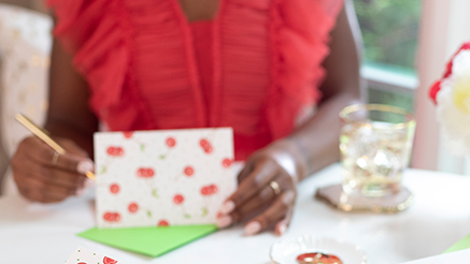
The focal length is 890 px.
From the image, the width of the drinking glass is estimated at 7 cm.
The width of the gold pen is 1 cm.
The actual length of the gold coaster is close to 10 cm.
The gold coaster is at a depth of 93 cm.
